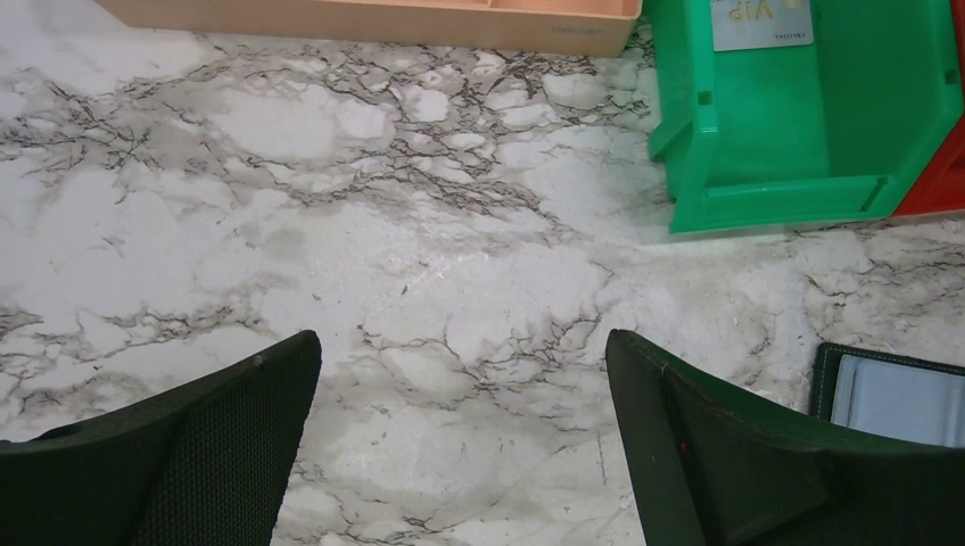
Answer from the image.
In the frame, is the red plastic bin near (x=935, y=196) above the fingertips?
Yes.

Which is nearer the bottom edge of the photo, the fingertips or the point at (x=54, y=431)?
The point at (x=54, y=431).

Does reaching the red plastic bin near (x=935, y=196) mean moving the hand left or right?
Right.

